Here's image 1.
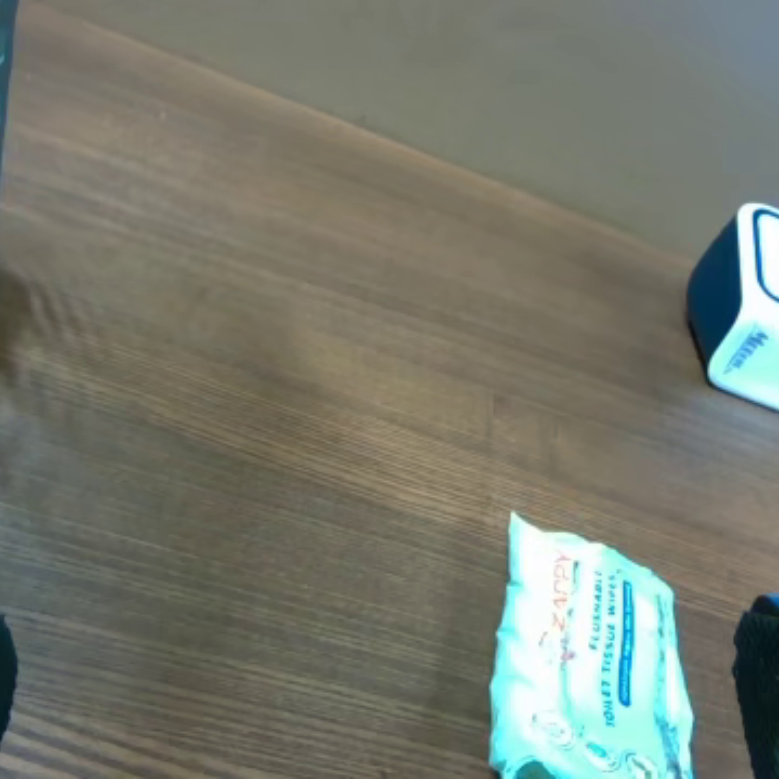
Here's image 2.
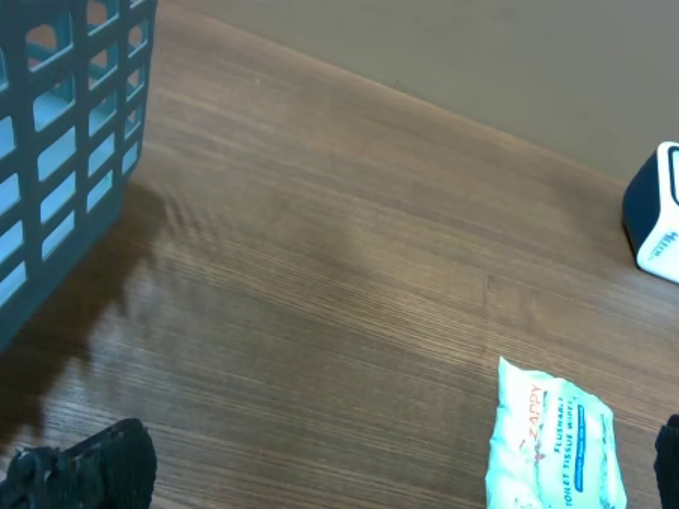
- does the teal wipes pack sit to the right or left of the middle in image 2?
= right
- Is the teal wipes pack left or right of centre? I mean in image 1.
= right
